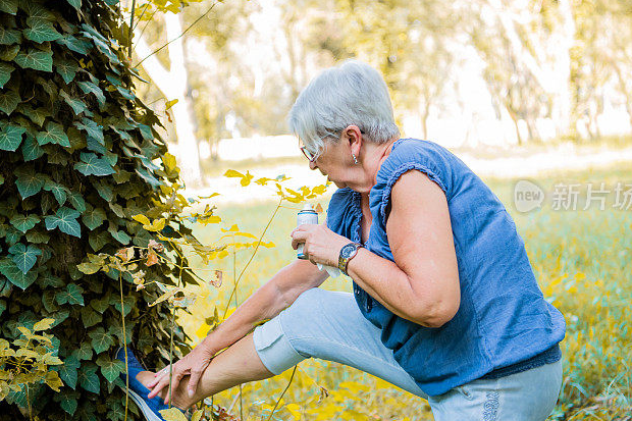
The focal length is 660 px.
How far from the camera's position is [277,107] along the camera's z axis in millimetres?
56952

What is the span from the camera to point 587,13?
1894cm

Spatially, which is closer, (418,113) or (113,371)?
(113,371)

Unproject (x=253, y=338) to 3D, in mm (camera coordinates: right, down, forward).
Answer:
(-202, 414, 2158)

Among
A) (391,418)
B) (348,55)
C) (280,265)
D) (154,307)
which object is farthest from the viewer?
(348,55)

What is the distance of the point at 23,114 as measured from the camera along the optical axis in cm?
198

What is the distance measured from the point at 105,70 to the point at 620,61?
1431 inches

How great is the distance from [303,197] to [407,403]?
66.4 inches

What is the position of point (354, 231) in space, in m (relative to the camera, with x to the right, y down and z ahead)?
(0.13, 0.07, 2.22)

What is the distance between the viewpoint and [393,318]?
196 centimetres

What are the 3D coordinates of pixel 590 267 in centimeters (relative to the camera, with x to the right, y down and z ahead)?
(212, 44, 508)

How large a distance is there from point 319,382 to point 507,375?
192 cm

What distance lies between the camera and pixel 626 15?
25103mm

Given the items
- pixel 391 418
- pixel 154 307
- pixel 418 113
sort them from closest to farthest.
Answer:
pixel 154 307
pixel 391 418
pixel 418 113

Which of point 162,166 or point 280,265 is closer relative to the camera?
point 162,166

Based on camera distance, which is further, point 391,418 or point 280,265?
point 280,265

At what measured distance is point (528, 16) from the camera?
67.1ft

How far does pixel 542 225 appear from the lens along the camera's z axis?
6921 mm

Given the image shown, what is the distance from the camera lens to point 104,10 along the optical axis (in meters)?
2.27

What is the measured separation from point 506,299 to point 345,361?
0.63 meters

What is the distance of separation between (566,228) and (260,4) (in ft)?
57.9

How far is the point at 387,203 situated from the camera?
5.94ft

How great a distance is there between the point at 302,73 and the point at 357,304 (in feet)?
116
